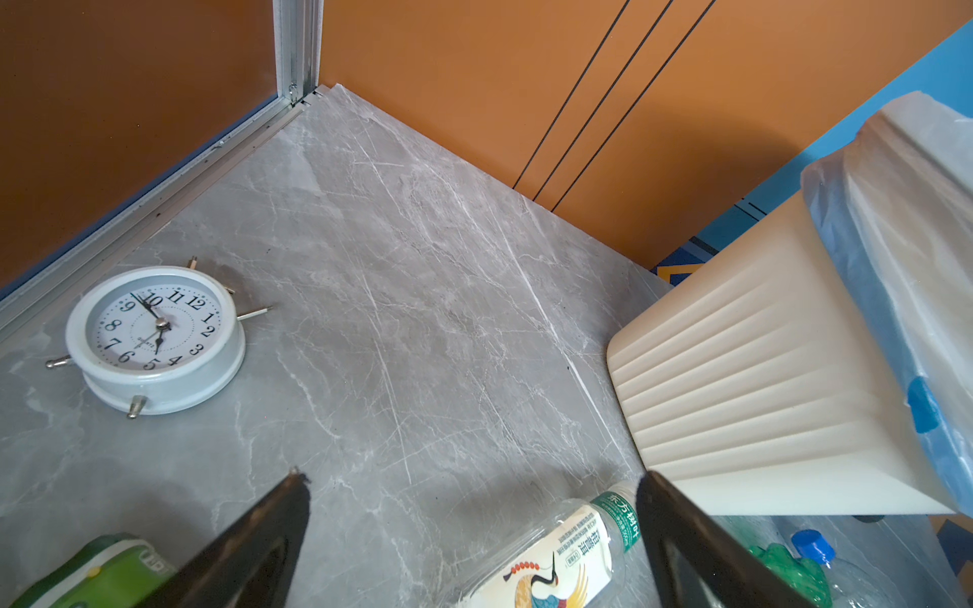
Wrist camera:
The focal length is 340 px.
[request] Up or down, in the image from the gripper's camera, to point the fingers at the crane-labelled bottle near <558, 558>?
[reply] down
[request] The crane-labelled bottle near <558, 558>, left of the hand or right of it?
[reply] right
